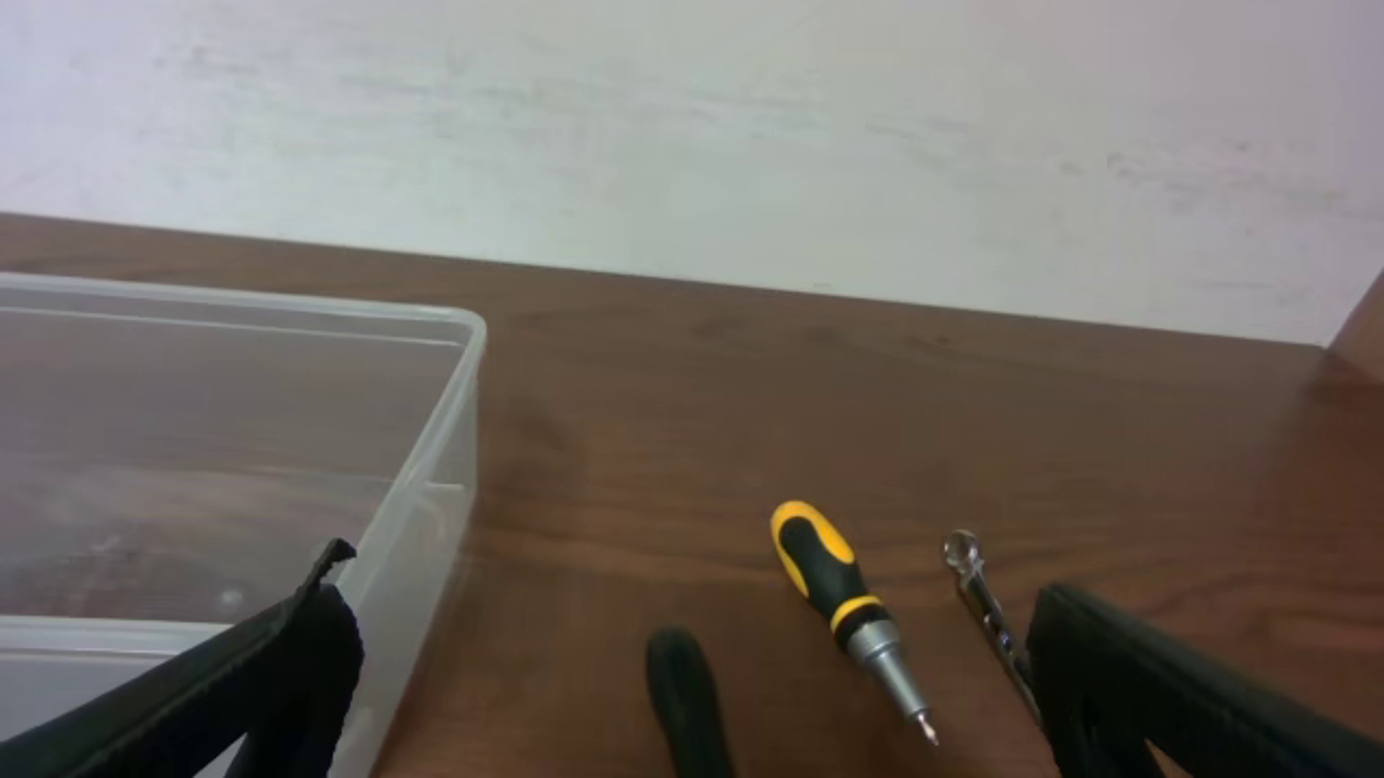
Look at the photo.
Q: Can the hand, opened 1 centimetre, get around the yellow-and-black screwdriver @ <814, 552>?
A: Nope
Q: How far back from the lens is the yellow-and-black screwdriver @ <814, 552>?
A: Approx. 12.3 inches
